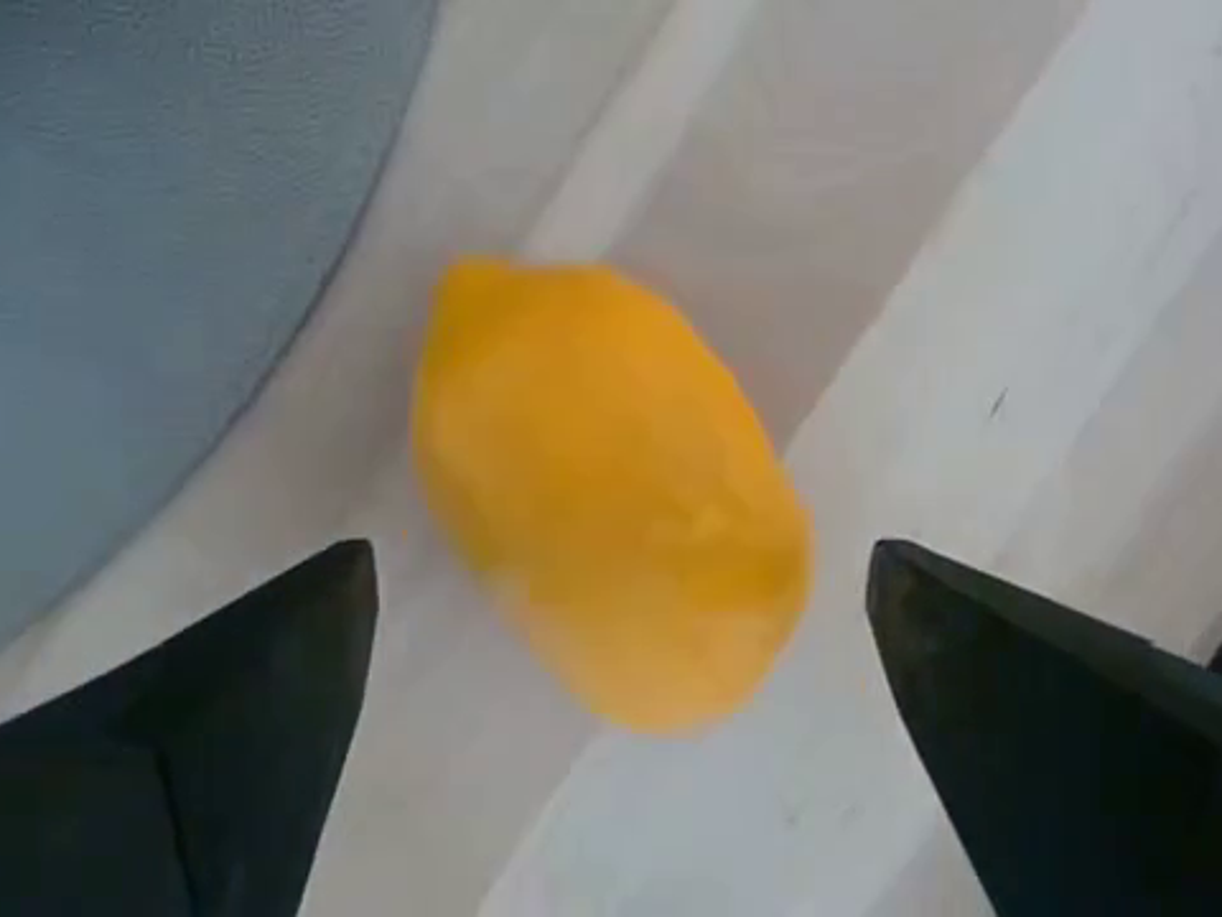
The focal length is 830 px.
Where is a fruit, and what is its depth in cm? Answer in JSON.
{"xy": [612, 495], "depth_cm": 11.0}
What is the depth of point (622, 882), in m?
0.164
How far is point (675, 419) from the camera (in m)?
0.110
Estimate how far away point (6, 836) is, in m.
0.047
